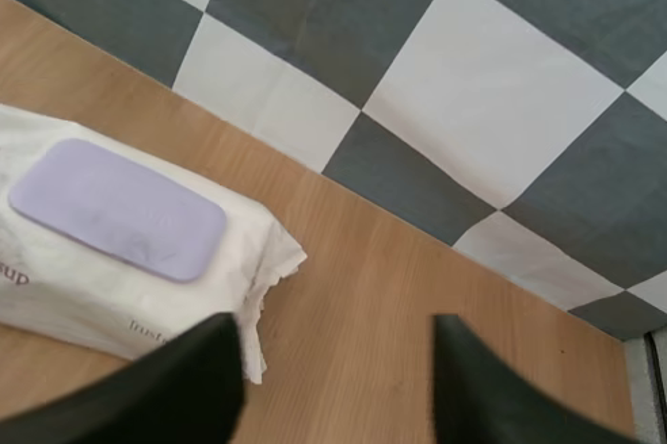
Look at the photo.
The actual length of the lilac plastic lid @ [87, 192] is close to 0.11 m.
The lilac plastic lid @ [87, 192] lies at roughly 0.30 m from the camera.
